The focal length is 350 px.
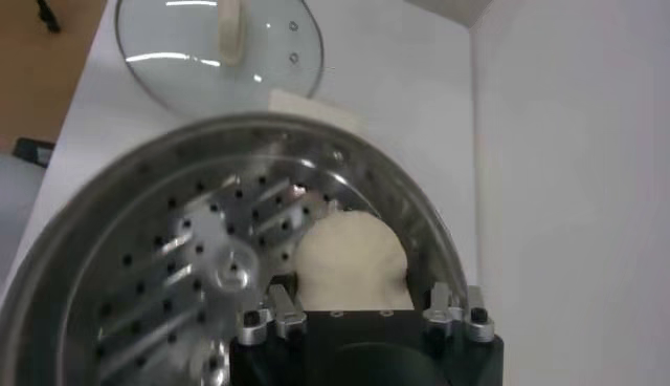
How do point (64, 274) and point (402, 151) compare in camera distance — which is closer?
point (64, 274)

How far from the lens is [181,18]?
48.8 cm

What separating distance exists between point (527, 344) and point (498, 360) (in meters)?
0.400

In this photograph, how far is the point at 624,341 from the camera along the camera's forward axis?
1.201 ft

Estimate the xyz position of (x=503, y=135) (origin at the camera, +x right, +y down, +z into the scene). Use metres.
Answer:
(0.275, -0.106, 0.571)

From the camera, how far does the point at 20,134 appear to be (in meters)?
0.976

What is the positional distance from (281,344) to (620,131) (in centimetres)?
46.7

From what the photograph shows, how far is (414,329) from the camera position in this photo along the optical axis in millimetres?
153

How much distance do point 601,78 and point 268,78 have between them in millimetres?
447

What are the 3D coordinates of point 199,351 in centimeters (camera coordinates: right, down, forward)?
(-10.6, 11.6, 26.2)

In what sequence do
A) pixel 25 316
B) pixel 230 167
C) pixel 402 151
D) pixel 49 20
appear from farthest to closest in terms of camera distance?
pixel 49 20, pixel 402 151, pixel 230 167, pixel 25 316

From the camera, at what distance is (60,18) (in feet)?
3.584

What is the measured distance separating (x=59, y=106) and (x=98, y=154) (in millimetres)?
859

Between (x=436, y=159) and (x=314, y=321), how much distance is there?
0.467m

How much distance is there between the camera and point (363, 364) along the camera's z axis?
130 mm

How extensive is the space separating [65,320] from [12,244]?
75.4 centimetres

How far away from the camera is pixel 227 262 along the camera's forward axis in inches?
11.24

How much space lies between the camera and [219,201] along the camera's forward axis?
0.973 ft

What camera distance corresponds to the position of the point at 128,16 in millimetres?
463

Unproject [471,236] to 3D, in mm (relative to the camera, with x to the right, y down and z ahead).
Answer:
(219, 60, 562)

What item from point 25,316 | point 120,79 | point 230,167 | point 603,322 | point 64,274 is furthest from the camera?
point 120,79

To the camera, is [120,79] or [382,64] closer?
[120,79]

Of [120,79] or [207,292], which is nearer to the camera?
[207,292]
